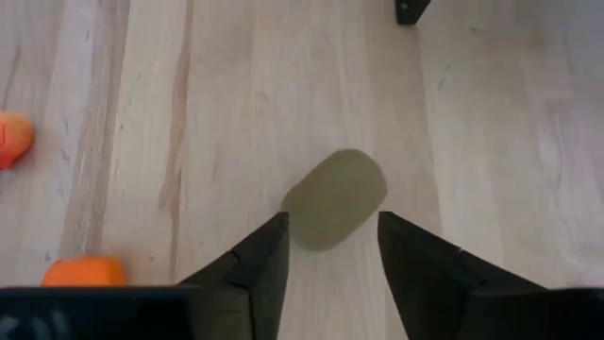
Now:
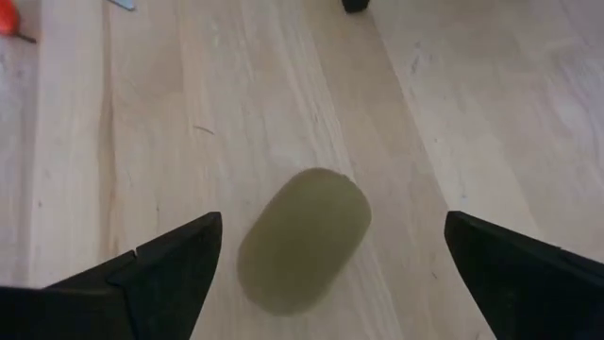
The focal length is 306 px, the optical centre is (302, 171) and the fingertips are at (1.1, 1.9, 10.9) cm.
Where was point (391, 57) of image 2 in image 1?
[424, 71]
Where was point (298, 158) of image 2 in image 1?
[333, 136]
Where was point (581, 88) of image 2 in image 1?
[562, 134]
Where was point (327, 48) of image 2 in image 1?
[375, 52]
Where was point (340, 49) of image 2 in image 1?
[385, 55]
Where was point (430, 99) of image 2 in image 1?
[446, 114]
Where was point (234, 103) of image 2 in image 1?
[291, 80]
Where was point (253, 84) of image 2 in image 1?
[309, 68]
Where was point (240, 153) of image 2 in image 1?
[289, 122]
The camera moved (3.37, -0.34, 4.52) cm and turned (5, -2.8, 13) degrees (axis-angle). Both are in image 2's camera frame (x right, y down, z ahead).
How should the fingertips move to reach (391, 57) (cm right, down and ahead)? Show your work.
Match in image 1: (424, 71)
Lens distortion: small
Without the rotation = (424, 71) rotated by (-5, 2.8, -13) degrees = (415, 72)
Parallax in x = 415 − 391 = 24 px
Pixels from centre = 415 − 302 = 113 px
Depth = (focal length × move right − pixels from centre × move ahead) / parallax = (306 × 3.37 − 113 × 4.52) / 24 = (1031.22 − 510.76) / 24 = 520.46 / 24 = 21.7 cm
Right of the camera = (x − centre x) × depth / focal length = (391 − 302) × 21.7 / 306 = 6.3 cm
Down from the camera = (y − centre y) × depth / focal length = (57 − 171) × 21.7 / 306 = -8.1 cm
From the fingertips = (right, down, depth) − fingertips = (6.3, -8.1, 21.7) − (1.1, 1.9, 10.9) = (5.2, -10.0, 10.8) cm
Would closing now pinch that exact spot? no
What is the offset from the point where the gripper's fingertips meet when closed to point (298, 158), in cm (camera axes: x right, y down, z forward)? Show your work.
Match in image 1: (333, 136)
Lens distortion: small
Without the rotation = (333, 136) rotated by (-5, 2.8, -13) degrees = (342, 155)
Parallax in x = 342 − 298 = 44 px
Pixels from centre = 342 − 302 = 40 px
Depth = (focal length × move right − pixels from centre × move ahead) / parallax = (306 × 3.37 − 40 × 4.52) / 44 = (1031.22 − 180.8) / 44 = 850.42 / 44 = 19.3 cm
Right of the camera = (x − centre x) × depth / focal length = (298 − 302) × 19.3 / 306 = -0.3 cm
Down from the camera = (y − centre y) × depth / focal length = (158 − 171) × 19.3 / 306 = -0.8 cm
From the fingertips = (right, down, depth) − fingertips = (-0.3, -0.8, 19.3) − (1.1, 1.9, 10.9) = (-1.4, -2.7, 8.4) cm
Would closing now pinch that exact spot? no
